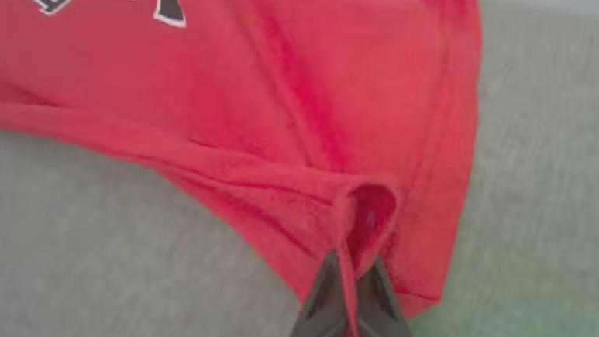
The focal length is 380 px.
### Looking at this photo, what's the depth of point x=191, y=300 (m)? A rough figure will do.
About 0.12 meters

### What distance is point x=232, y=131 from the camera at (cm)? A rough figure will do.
About 15 centimeters

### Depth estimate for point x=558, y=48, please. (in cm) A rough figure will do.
About 17 centimeters

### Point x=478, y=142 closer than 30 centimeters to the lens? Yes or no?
Yes

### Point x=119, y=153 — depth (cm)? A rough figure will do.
About 15 centimeters

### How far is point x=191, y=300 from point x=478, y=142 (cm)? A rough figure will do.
About 12 centimeters

